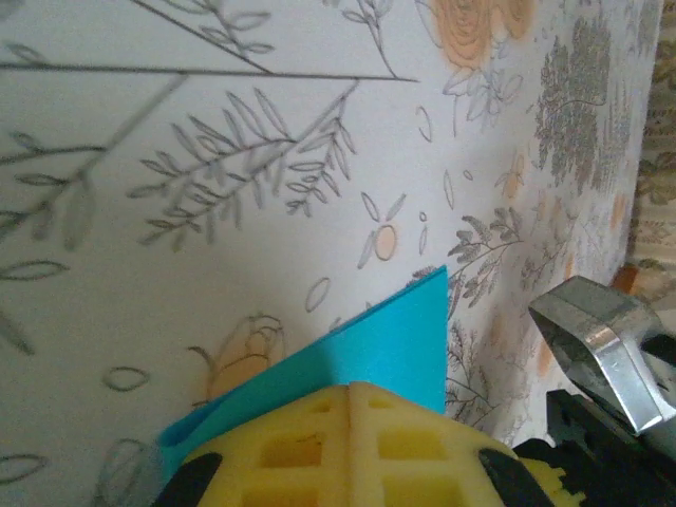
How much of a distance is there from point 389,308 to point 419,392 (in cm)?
3.8

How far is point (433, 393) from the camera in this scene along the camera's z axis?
13.8cm

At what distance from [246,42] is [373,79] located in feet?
0.111

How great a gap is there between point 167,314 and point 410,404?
4.8 centimetres

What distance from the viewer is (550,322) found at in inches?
5.74

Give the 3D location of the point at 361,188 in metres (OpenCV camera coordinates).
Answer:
(0.005, -0.015, 0.094)

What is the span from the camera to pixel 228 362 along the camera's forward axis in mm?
73

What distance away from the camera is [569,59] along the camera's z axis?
20.5 centimetres

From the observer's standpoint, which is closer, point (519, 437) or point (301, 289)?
point (301, 289)

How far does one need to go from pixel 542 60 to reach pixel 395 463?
178mm

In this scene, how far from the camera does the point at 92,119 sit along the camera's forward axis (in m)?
0.051

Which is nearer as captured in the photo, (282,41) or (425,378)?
(282,41)

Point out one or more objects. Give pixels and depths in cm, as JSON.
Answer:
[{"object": "paper", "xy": [391, 338], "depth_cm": 11.2}]

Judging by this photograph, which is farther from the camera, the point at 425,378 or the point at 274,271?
the point at 425,378

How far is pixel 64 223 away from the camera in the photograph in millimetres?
50

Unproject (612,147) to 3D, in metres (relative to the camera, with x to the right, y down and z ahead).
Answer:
(0.220, -0.087, 0.331)

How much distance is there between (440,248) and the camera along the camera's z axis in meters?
0.128

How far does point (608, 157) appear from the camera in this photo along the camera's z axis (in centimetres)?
33.0
